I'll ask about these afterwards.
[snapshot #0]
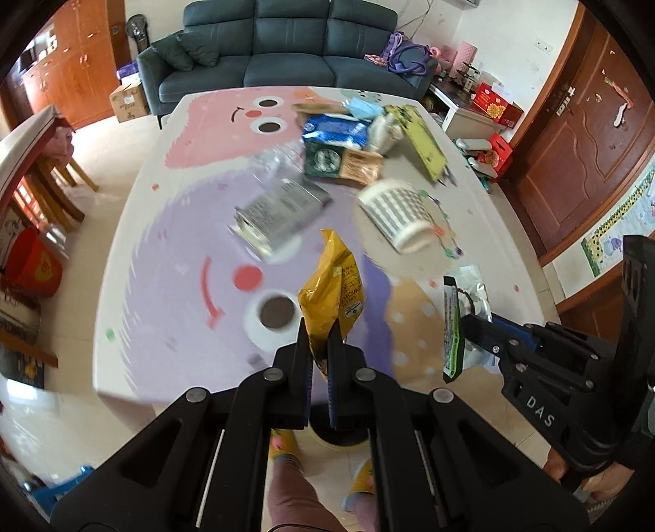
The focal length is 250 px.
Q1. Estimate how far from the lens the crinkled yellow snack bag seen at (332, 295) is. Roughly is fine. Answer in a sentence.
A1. Looking through the camera, the crinkled yellow snack bag seen at (332, 295) is about 4 inches away.

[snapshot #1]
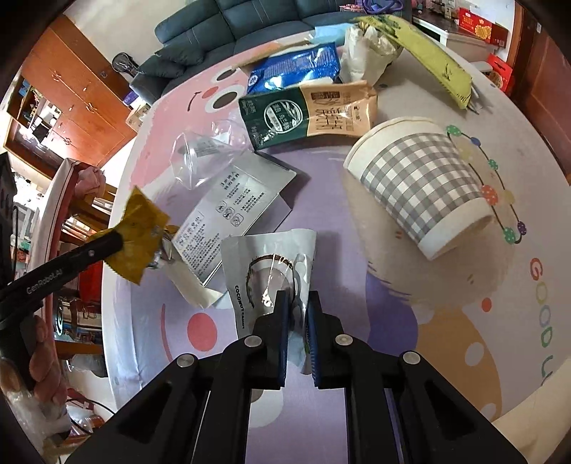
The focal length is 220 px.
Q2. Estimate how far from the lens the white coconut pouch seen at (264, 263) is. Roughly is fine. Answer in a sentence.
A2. The photo places the white coconut pouch seen at (264, 263) at a depth of 5 inches.

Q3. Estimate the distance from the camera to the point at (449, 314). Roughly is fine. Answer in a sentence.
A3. The camera is separated from the point at (449, 314) by 5 inches.

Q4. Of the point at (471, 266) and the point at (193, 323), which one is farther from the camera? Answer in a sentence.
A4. Of the point at (193, 323) and the point at (471, 266), the more distant from the viewpoint is the point at (193, 323).

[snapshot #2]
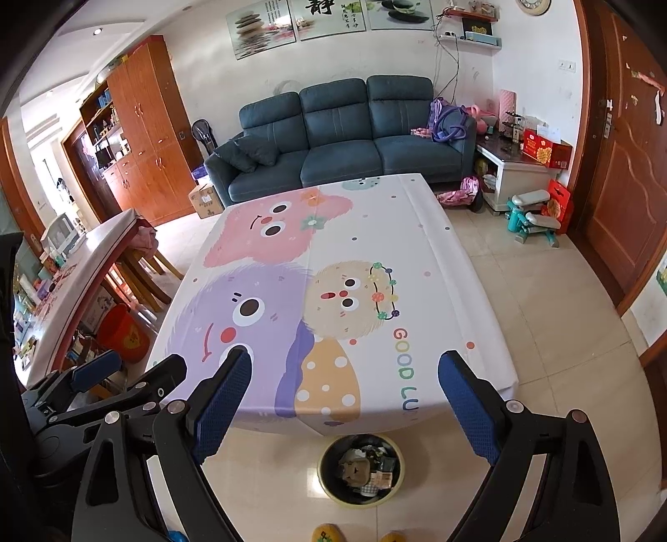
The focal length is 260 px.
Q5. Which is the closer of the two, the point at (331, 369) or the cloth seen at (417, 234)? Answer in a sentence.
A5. Between the point at (331, 369) and the cloth seen at (417, 234), the one more in the foreground is the point at (331, 369).

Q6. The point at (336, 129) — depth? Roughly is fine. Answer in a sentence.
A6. The distance between the camera and the point at (336, 129) comes out to 80 inches.

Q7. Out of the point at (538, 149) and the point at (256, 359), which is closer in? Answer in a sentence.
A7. Checking the point at (538, 149) against the point at (256, 359), the one with less depth is the point at (256, 359).

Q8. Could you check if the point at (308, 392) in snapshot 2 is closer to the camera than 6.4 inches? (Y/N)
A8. N

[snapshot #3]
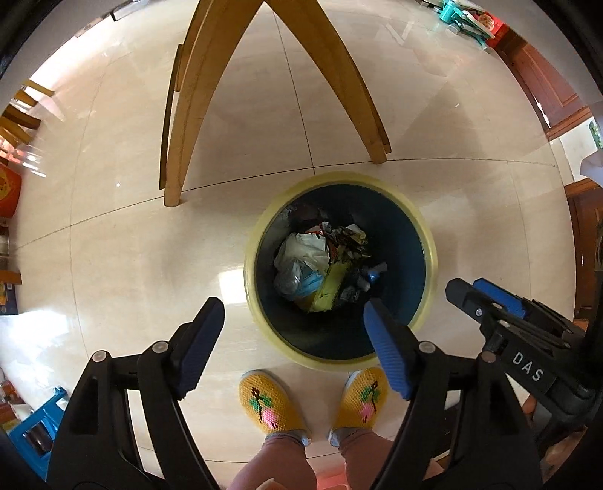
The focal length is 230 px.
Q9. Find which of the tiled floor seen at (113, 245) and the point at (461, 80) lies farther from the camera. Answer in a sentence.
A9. Out of the tiled floor seen at (113, 245) and the point at (461, 80), the one further from the camera is the point at (461, 80).

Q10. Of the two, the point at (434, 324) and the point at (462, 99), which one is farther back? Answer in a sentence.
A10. Between the point at (434, 324) and the point at (462, 99), the greater distance from the camera belongs to the point at (462, 99).

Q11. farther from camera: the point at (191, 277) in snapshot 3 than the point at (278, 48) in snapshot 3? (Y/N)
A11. N

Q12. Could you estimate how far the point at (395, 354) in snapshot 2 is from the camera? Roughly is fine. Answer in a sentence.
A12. The distance between the lens and the point at (395, 354) in snapshot 2 is 16 inches.

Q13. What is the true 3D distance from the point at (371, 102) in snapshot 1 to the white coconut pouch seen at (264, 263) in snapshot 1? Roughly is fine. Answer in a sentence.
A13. Measured in 3D, the distance from the point at (371, 102) in snapshot 1 to the white coconut pouch seen at (264, 263) in snapshot 1 is 7 inches.

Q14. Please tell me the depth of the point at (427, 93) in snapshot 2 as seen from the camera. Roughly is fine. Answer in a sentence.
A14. In camera coordinates, the point at (427, 93) in snapshot 2 has a depth of 71 inches.

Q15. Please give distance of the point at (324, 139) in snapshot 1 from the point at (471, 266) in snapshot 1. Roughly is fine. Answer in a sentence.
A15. The direct distance between the point at (324, 139) in snapshot 1 and the point at (471, 266) in snapshot 1 works out to 7 inches.

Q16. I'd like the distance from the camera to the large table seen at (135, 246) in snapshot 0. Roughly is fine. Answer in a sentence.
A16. The depth at the large table seen at (135, 246) in snapshot 0 is 11 inches.

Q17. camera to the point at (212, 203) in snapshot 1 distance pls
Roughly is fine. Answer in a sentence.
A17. Judging by eye, the point at (212, 203) in snapshot 1 is 7 inches from the camera.

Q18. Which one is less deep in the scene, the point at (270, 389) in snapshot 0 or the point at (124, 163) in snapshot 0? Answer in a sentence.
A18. In the depth comparison of the point at (270, 389) in snapshot 0 and the point at (124, 163) in snapshot 0, the closer one is the point at (270, 389) in snapshot 0.

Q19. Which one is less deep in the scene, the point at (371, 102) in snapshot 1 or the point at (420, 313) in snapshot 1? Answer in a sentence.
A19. Of the point at (371, 102) in snapshot 1 and the point at (420, 313) in snapshot 1, the lower depth value goes to the point at (420, 313) in snapshot 1.

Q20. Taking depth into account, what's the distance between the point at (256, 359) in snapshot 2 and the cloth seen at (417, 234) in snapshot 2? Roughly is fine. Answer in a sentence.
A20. As the crow flies, the point at (256, 359) in snapshot 2 to the cloth seen at (417, 234) in snapshot 2 is 18 inches.

